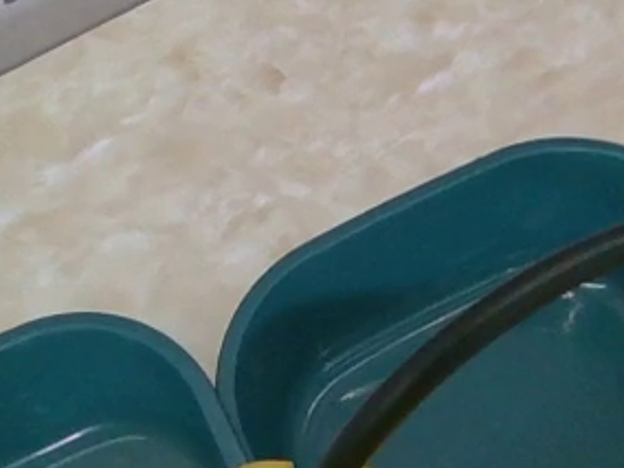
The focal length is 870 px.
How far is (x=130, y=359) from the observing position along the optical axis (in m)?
0.26

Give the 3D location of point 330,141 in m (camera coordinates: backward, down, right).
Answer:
(-0.373, -0.040, 0.008)

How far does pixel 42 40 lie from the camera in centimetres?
41.4

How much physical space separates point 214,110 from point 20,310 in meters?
0.12

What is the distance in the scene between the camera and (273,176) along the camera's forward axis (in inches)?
14.42

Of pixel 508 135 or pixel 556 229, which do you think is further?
pixel 508 135

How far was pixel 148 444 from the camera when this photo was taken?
29.9 centimetres

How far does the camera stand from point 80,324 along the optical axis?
0.846ft

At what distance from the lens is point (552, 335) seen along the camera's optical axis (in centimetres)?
31.3

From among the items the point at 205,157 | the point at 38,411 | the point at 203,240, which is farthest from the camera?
the point at 205,157

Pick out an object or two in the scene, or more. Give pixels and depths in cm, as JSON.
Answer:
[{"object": "teal tray", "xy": [488, 174], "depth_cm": 28.0}]

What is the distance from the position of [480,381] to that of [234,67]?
187mm

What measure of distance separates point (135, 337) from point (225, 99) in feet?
0.55

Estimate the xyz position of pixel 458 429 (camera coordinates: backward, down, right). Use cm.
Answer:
(-29.9, 6.6, 5.0)

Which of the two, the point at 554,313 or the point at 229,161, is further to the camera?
the point at 229,161

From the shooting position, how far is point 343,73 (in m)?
0.39

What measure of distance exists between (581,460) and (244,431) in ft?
0.39

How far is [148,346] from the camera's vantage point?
0.25 meters
